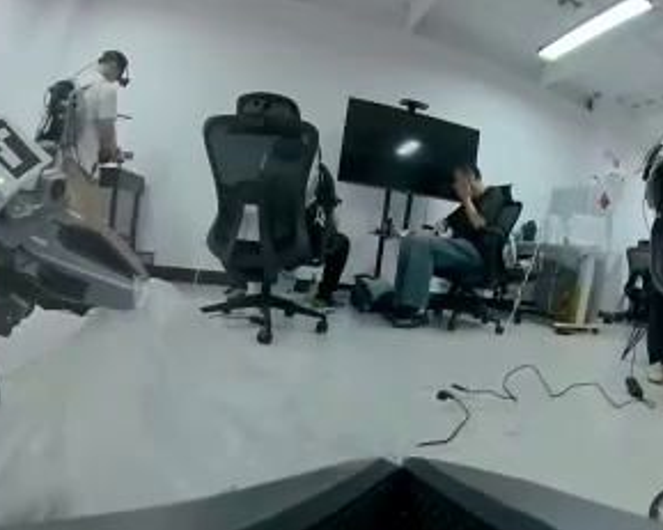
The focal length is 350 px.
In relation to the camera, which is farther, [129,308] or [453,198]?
[453,198]

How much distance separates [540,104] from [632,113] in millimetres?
1562

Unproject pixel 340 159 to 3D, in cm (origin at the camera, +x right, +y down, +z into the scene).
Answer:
(5.9, -85.1, 277.6)

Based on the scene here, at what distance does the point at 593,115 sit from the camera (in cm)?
341.9

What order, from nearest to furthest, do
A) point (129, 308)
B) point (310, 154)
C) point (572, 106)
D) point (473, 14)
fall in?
point (129, 308) < point (310, 154) < point (473, 14) < point (572, 106)

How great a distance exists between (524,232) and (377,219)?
1485 millimetres

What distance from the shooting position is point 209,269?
308.2 cm

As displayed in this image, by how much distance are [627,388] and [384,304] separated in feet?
5.755

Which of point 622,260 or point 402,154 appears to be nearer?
point 402,154

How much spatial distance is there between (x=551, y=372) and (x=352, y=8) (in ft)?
11.744

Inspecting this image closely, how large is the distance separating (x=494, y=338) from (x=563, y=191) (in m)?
2.335

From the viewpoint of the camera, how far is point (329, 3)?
9.852 ft

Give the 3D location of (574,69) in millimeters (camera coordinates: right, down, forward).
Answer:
(2413, -2137, 2825)

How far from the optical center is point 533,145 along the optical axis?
131.65 inches

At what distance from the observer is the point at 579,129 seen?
134.05 inches

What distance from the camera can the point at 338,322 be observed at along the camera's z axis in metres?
2.160

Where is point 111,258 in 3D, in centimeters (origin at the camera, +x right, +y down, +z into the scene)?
(-19.3, -0.9, 29.1)

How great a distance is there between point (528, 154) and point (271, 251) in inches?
127.70

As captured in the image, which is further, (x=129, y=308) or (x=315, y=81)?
(x=315, y=81)

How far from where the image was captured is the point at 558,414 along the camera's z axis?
0.960 m

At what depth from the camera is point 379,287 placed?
2667 mm

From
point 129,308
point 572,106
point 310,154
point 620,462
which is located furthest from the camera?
point 572,106

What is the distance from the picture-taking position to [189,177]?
3.001m
